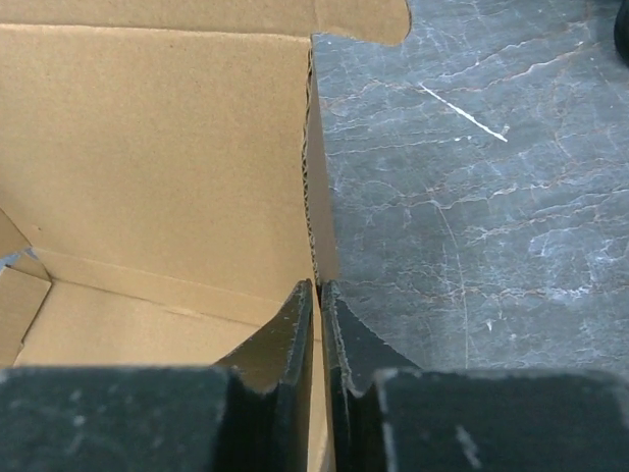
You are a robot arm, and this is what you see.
* **the point at <27, 419> to the point at <544, 13> dist (centimeters):** 35
* **depth at the point at <201, 160> (centimeters):** 15
* **depth at the point at <239, 53> (centimeters):** 12
